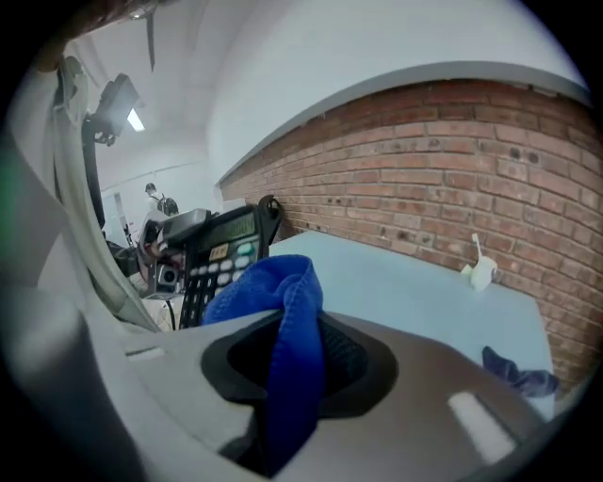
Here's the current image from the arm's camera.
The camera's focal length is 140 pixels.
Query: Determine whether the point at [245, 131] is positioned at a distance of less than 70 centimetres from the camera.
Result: no
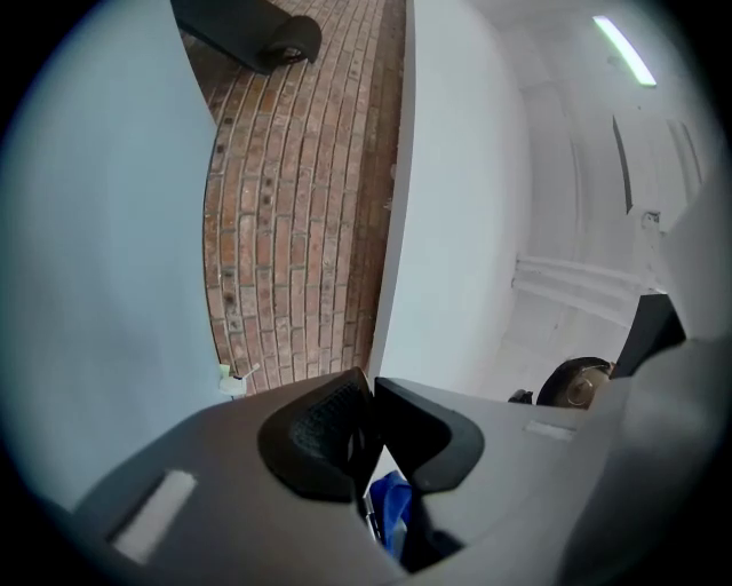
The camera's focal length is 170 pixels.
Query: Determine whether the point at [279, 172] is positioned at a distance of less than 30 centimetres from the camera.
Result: no
